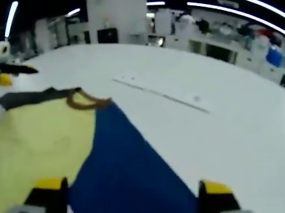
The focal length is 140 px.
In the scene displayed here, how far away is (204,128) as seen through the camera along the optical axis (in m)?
0.236

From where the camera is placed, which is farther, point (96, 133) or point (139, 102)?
point (139, 102)

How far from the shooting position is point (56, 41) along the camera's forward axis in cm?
427.4

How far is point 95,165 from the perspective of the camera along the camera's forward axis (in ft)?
0.545

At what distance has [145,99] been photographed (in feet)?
1.051

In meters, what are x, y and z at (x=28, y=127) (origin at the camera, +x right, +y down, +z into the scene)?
(-0.244, 0.042, 0.223)

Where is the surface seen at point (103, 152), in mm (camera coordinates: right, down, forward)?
(-56, 67, 187)

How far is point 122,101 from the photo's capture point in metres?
0.314

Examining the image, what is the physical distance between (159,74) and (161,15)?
207.5cm

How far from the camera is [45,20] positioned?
353.0 cm

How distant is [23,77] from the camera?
1.887 feet

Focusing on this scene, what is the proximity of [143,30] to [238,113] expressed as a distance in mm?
2456

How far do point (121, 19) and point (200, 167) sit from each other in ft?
9.127

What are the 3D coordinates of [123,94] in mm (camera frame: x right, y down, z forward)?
(-48, -32, 344)

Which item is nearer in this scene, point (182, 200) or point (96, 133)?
point (182, 200)

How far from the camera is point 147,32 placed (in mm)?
2293

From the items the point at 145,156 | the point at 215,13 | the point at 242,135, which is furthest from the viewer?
the point at 215,13

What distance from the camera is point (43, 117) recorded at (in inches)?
10.02

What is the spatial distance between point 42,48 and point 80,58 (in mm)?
5083

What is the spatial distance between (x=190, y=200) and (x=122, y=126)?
162 millimetres

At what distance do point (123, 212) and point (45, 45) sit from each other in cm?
591.0

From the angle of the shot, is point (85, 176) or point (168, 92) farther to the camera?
point (168, 92)

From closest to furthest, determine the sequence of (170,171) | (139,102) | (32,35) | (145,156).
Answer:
(170,171) → (145,156) → (139,102) → (32,35)
